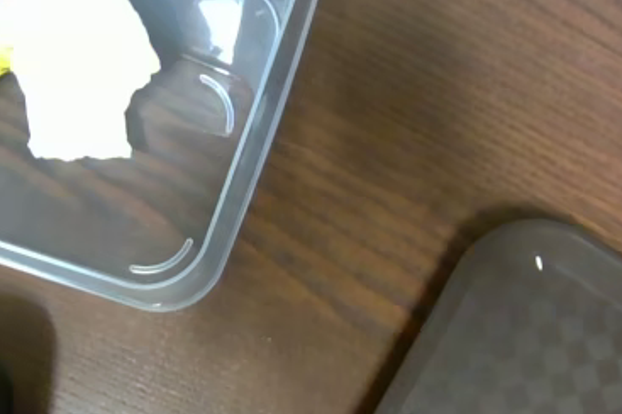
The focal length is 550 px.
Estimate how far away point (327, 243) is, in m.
0.265
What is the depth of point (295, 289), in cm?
26.2
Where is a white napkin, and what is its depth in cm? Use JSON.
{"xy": [66, 24], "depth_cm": 22.1}
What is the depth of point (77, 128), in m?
0.242
